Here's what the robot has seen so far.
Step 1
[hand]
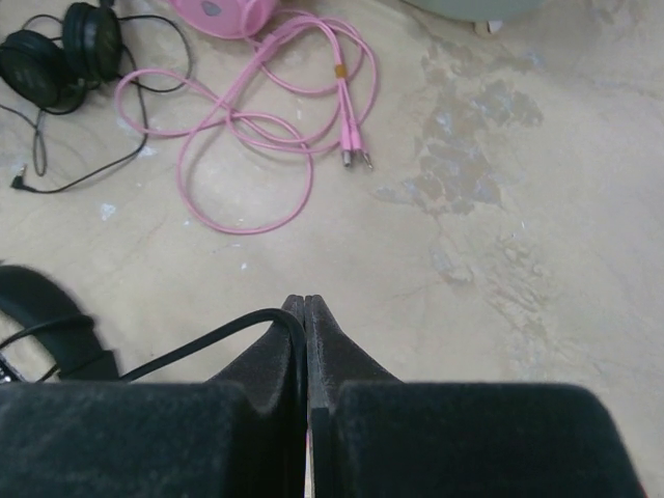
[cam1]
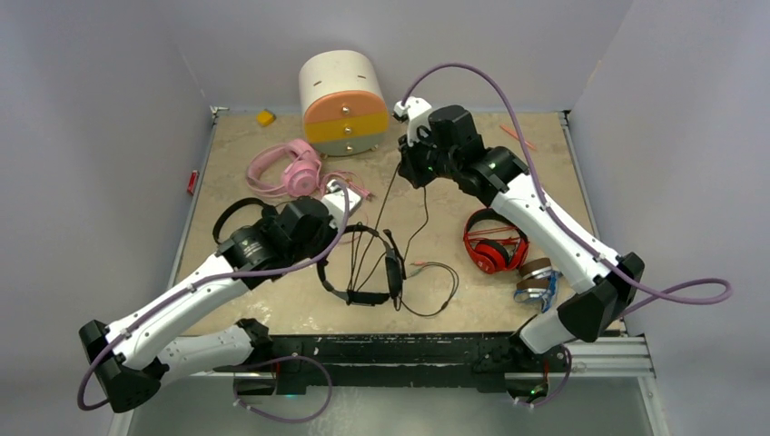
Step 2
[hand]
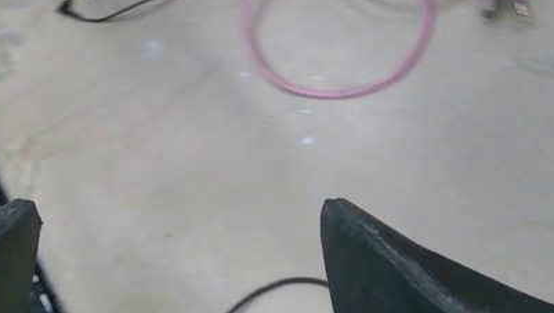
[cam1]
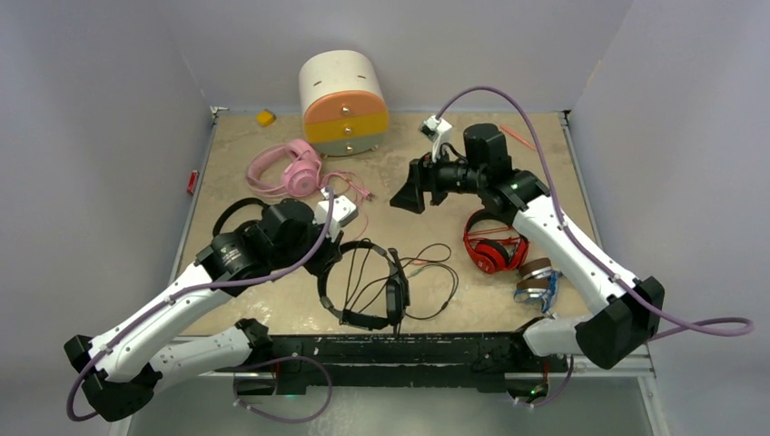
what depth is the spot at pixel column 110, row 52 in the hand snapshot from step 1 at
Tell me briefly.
Somewhere near 425 mm.
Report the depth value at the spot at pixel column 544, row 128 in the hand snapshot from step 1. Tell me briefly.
Roughly 430 mm from the viewpoint.
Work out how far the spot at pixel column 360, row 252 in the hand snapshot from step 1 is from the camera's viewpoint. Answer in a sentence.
The spot at pixel column 360, row 252 in the hand snapshot from step 1 sits about 426 mm away.
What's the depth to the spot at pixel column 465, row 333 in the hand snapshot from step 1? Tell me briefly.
Close to 416 mm.
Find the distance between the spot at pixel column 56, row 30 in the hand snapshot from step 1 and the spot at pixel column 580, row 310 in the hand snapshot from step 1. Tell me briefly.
Approximately 590 mm.
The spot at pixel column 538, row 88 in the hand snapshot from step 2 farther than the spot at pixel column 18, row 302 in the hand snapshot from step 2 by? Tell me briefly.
263 mm, approximately.
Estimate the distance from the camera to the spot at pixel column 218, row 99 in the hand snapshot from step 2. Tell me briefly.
Looks like 449 mm.
